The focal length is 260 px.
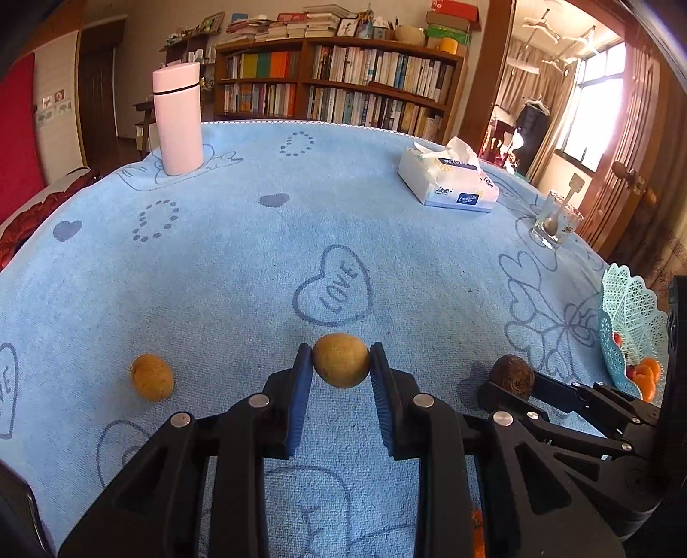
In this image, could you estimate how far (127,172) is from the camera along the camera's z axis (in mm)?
243

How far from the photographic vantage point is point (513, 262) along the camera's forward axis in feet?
0.84

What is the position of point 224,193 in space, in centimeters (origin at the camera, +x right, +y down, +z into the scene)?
(-12.7, -9.8, 25.8)

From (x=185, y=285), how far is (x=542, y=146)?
16.168ft

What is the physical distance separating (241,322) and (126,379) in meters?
0.09

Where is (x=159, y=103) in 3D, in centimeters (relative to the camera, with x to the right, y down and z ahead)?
(-22.5, -22.2, 21.1)

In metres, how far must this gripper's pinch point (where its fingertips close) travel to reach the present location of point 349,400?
0.03

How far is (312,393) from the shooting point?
0.14 metres

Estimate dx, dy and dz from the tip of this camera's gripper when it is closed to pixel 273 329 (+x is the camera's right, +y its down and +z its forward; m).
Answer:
(-0.043, -0.005, 0.034)

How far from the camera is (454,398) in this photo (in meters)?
0.15

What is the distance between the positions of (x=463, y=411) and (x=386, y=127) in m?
1.34

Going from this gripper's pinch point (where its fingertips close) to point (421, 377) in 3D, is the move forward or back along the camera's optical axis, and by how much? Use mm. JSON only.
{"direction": "forward", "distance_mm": 27}

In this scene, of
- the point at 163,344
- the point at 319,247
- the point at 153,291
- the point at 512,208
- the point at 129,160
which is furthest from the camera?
the point at 129,160

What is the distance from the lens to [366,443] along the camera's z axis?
0.408ft

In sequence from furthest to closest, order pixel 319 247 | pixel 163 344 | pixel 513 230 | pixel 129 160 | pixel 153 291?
pixel 129 160 > pixel 513 230 > pixel 319 247 > pixel 153 291 > pixel 163 344

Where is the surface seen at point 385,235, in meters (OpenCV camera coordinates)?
(0.043, -0.045, 0.247)

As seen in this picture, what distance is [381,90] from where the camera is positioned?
1013 millimetres

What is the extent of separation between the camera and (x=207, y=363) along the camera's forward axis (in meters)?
0.14

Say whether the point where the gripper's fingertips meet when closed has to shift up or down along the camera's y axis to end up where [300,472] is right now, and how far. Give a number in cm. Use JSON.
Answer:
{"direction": "down", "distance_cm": 6.2}

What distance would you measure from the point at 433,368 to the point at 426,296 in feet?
0.21

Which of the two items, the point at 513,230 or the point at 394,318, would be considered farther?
the point at 513,230

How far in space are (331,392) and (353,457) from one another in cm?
4.0

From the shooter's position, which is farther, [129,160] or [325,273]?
[129,160]

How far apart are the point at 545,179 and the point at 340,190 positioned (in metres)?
4.51

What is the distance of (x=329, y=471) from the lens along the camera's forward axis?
11.1 cm

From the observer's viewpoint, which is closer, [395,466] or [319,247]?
[395,466]

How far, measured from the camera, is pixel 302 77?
1134 millimetres
